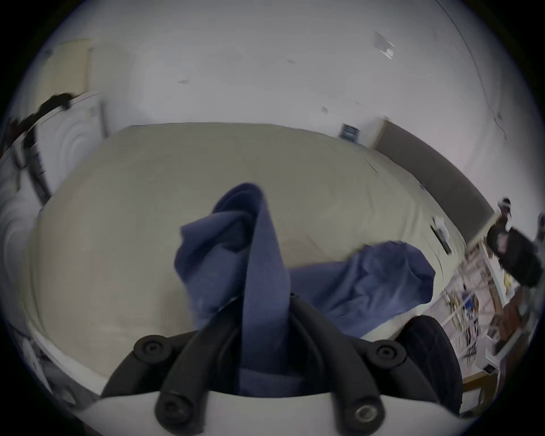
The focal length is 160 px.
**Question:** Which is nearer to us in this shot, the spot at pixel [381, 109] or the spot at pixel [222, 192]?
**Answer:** The spot at pixel [222, 192].

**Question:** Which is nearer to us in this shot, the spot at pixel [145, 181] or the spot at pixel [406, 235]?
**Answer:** The spot at pixel [145, 181].

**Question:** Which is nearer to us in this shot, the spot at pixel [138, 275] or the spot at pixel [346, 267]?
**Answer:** The spot at pixel [138, 275].

